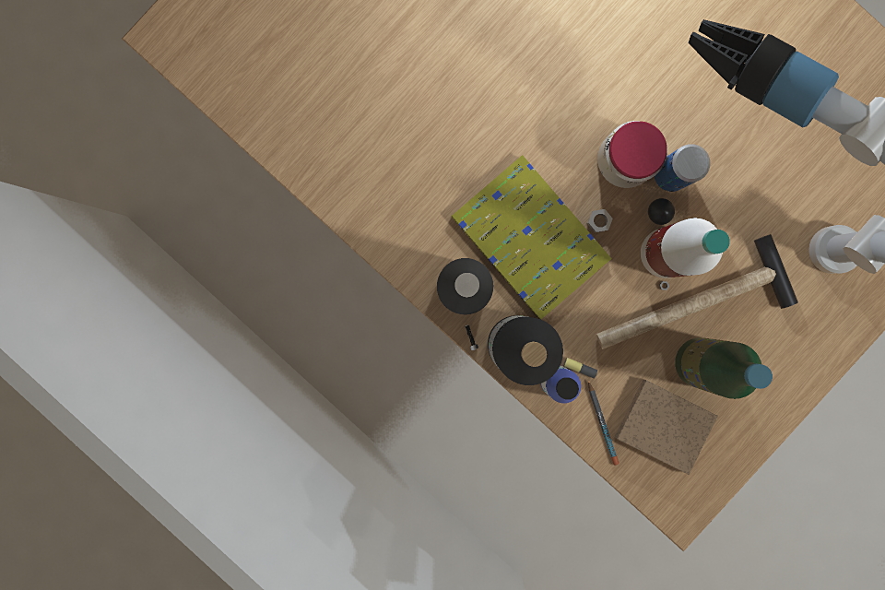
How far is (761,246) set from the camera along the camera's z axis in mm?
1571

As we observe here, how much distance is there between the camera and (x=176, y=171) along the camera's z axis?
2311mm

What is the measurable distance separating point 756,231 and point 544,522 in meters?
0.961

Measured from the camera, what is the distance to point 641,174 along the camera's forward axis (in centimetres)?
149.0

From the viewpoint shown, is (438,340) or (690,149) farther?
(438,340)

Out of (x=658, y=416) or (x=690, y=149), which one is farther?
(x=658, y=416)

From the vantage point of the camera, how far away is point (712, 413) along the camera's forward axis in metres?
1.567

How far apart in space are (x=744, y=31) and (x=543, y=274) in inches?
18.42

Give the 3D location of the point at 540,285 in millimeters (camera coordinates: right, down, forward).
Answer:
(147, -15, 1576)

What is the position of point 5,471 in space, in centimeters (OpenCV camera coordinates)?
(-95.8, 38.7, 230.6)

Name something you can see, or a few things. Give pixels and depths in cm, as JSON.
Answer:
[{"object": "can", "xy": [683, 168], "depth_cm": 146.0}, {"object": "jar", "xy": [632, 154], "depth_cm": 149.0}]

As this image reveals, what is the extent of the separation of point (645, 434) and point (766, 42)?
60.7 cm

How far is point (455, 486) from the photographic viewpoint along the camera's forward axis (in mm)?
2306

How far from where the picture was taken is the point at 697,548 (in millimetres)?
2305

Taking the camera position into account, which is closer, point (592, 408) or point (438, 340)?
point (592, 408)

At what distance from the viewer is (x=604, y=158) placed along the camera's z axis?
1527 millimetres

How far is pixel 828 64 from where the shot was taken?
1596mm

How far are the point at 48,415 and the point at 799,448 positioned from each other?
1743 mm
